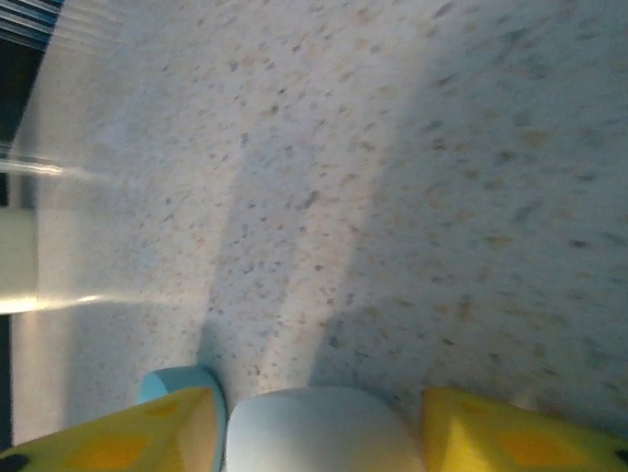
depth check: point column 495, row 273 vs point column 349, row 348, which is farther
Use a full sentence. -> Of point column 495, row 273 and point column 349, row 348, the one with the larger depth is point column 349, row 348.
At what distance from the camera does the white case located at column 321, row 453 appear? Use a full sentence. -> The photo places the white case located at column 321, row 453 at a depth of 9.0 cm.
From this vantage point, how far off is point column 454, row 338? Use a full sentence. -> From the look of it, point column 454, row 338 is 9.7 cm from the camera.
Tell me how far into the scene point column 60, row 91 sits, measured from the camera. Use a full sentence. -> The distance from the camera to point column 60, row 91 is 41.3 cm.
Determine whether point column 245, row 441 is located at a distance greater than 4.9 cm from the camera. -> Yes
Is point column 232, row 93 more than 10 cm from where the picture was taken? -> Yes
Please report the distance between the lens and point column 300, row 89. Use a full sentence. -> Point column 300, row 89 lies at roughly 14.1 cm from the camera.
Tell me how far it is between point column 232, row 93 and the white case located at column 321, row 453. Use a full sentence. -> A string stretched from point column 232, row 93 to the white case located at column 321, row 453 would measure 13.7 cm.
